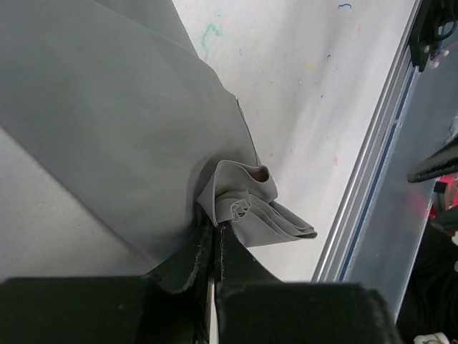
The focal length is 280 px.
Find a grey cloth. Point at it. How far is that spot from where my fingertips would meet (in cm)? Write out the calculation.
Where the fingertips would meet: at (218, 220), depth ≈ 14.8 cm
Grey cloth: at (110, 97), depth ≈ 10.4 cm
Ahead = object depth - fingertip depth = 10.4 - 14.8 = -4.4 cm
Right of the fingertips ≈ -3.8 cm
Down from the fingertips ≈ -5.3 cm
Total distance = √(ahead² + right² + down²) = √((-4.4)² + (-3.8)² + (-5.3)²) = 7.9 cm
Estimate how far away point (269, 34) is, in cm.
16.4
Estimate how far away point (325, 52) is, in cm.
21.4
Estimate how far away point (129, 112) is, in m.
0.11
